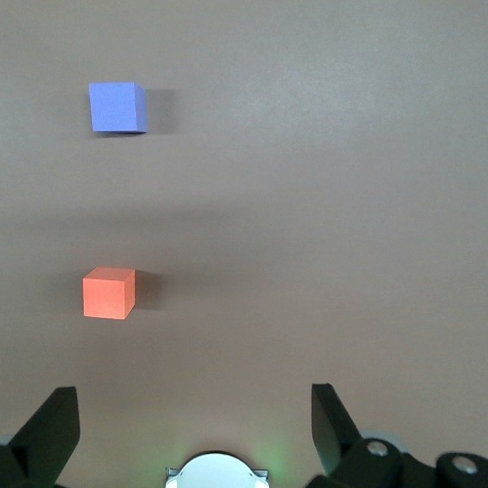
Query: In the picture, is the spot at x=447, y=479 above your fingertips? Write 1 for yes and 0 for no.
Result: 0
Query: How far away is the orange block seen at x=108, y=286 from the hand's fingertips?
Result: 438 mm
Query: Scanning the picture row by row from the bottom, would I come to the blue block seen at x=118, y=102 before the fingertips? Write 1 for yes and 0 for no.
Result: 0
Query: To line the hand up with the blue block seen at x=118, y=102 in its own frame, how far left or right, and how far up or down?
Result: 118 mm left; 204 mm up
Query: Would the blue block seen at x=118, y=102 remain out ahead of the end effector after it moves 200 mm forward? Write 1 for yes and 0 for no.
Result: 1
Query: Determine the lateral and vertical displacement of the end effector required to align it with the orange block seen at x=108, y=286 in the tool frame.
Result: 148 mm left; 45 mm down
